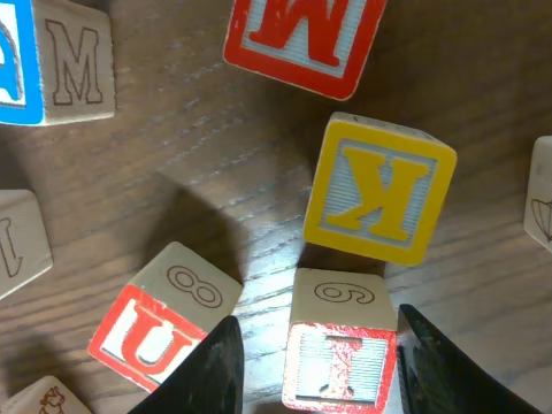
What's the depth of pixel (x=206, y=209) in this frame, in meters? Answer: Roughly 0.129 meters
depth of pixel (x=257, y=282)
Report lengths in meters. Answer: Roughly 0.134 meters
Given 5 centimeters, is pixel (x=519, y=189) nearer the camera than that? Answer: No
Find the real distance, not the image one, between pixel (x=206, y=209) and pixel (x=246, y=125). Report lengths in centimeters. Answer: Roughly 3.2 centimeters
